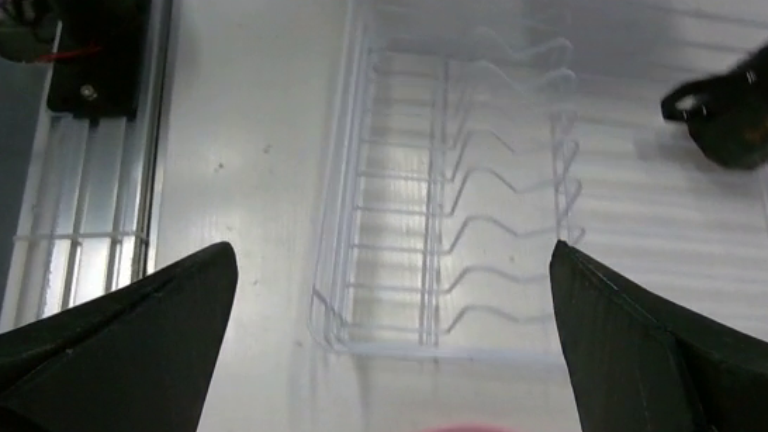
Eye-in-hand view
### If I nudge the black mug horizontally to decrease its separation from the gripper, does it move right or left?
left

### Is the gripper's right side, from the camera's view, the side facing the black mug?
yes

